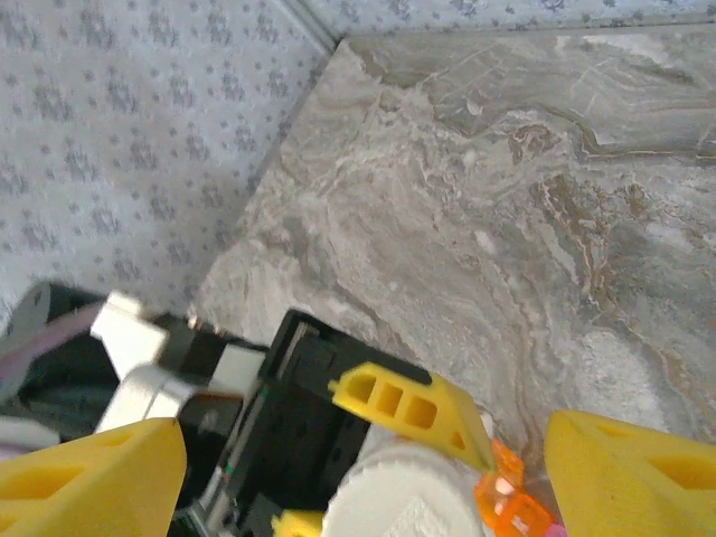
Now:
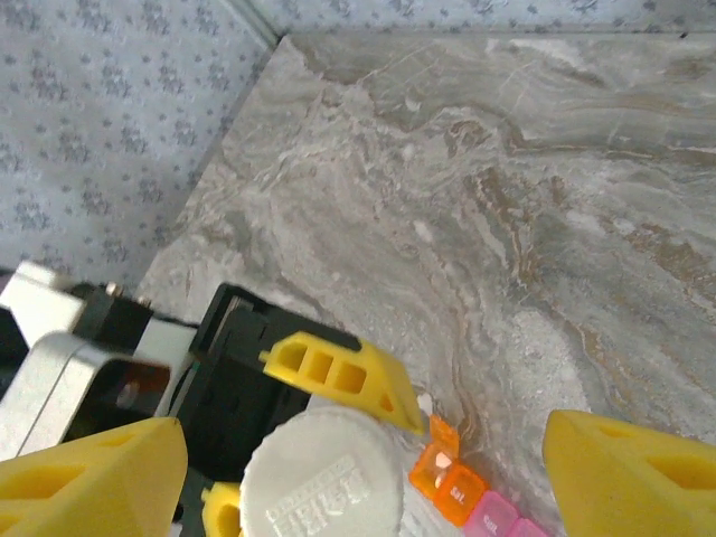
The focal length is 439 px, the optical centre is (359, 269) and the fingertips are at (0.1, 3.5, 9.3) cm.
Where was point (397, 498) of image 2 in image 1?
out of view
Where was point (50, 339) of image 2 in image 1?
[139, 371]
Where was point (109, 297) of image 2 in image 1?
[190, 330]
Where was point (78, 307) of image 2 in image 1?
[162, 337]
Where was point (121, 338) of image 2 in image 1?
[200, 367]
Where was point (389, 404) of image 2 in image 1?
[461, 442]
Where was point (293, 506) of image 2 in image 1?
out of view
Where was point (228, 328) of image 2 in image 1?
[297, 355]
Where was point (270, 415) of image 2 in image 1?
[333, 441]
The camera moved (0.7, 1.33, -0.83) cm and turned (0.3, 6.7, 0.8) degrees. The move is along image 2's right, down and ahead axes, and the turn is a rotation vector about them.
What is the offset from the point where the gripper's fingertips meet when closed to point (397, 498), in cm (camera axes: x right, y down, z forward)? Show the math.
Match in image 1: out of view, so can't triangulate
Depth ≈ 10.6 cm
Right of the camera = (x − centre x) × depth ÷ focal length = (397 − 359) × 10.6 ÷ 439 = 0.9 cm
Down from the camera = (y − centre y) × depth ÷ focal length = (498 − 269) × 10.6 ÷ 439 = 5.5 cm
From the fingertips = (right, down, depth) − fingertips = (0.9, 5.5, 10.6) − (0.1, 3.5, 9.3) = (0.8, 2.0, 1.3) cm
Would the fingertips close on that exact spot? no
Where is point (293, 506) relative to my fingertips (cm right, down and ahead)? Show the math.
Match in image 1: out of view, so can't triangulate
Depth ≈ 10.6 cm
Right of the camera = (x − centre x) × depth ÷ focal length = (293 − 359) × 10.6 ÷ 439 = -1.6 cm
Down from the camera = (y − centre y) × depth ÷ focal length = (506 − 269) × 10.6 ÷ 439 = 5.7 cm
From the fingertips = (right, down, depth) − fingertips = (-1.6, 5.7, 10.6) − (0.1, 3.5, 9.3) = (-1.7, 2.2, 1.3) cm
Would the fingertips close on that exact spot? no
